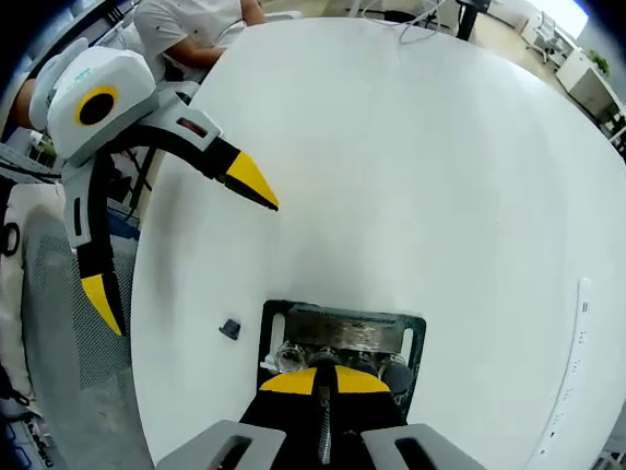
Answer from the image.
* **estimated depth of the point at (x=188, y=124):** 14cm
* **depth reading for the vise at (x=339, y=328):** 14cm
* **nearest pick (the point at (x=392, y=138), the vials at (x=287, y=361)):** the vials at (x=287, y=361)
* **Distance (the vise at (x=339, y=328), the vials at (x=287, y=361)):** 4cm
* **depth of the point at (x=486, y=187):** 19cm
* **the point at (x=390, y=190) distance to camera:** 20cm
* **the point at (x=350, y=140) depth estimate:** 22cm
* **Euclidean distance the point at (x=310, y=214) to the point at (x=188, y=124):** 13cm
